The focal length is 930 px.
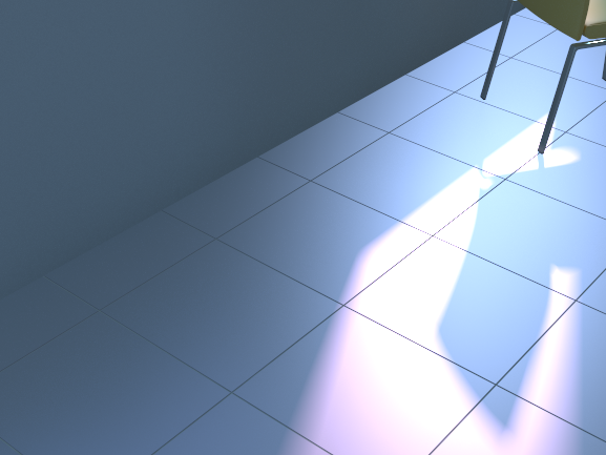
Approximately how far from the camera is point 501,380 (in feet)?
6.04

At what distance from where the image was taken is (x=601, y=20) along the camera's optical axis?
2.44 metres

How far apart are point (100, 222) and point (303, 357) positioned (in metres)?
0.62

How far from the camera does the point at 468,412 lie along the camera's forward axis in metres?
1.77

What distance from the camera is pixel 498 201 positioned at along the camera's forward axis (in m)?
2.39

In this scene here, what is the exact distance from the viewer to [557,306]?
2.04 metres

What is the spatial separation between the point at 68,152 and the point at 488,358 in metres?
1.00

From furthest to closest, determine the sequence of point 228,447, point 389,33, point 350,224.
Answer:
point 389,33, point 350,224, point 228,447

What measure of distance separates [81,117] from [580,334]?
117 centimetres

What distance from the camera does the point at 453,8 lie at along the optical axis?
3.09m

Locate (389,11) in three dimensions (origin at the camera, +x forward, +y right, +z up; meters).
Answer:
(2.80, 0.26, 0.65)

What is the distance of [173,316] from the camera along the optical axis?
201 centimetres

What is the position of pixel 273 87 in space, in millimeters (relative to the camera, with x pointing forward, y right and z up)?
(2508, -77, 371)

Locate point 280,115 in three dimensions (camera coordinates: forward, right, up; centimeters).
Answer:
(258, -6, 31)

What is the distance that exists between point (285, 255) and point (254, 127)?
469 mm

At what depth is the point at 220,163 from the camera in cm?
245

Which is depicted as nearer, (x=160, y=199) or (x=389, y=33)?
(x=160, y=199)

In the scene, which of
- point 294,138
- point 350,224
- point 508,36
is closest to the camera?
point 350,224

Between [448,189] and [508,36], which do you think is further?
[508,36]

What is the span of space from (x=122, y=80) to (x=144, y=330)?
1.82 feet

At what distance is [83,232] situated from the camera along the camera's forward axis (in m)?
2.17

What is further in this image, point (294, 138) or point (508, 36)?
point (508, 36)

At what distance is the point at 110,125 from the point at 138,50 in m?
0.17
